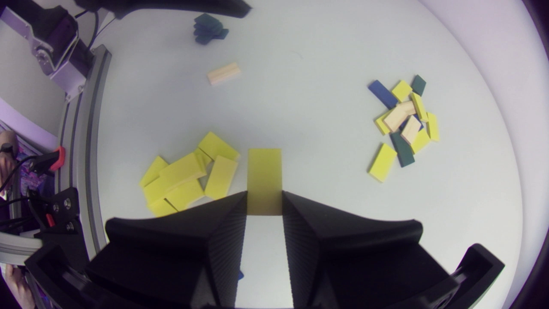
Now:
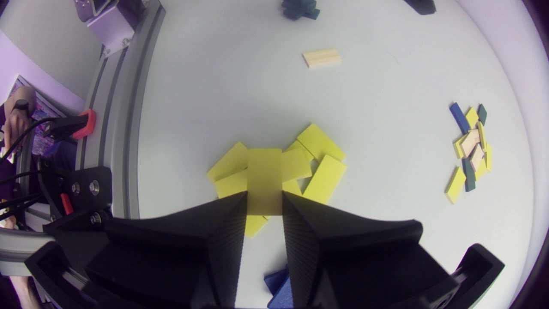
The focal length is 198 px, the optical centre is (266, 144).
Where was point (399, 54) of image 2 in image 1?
[305, 49]
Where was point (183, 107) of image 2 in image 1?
[123, 135]
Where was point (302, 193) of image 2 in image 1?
[203, 190]
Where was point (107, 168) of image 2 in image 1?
[74, 188]
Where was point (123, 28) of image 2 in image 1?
[77, 78]
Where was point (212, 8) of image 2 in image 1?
[144, 46]
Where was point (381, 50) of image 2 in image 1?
[284, 51]
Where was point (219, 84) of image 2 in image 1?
[146, 113]
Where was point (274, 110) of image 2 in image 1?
[183, 127]
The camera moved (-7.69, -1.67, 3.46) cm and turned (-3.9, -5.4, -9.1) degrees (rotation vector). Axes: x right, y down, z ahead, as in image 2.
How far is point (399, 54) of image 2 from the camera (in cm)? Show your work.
Match in image 1: (305, 49)
Lens distortion: too large to triangulate
Depth ≈ 19.5 cm
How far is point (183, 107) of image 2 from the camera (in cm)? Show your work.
Match in image 1: (123, 135)
Lens distortion: too large to triangulate
Depth ≈ 18.9 cm
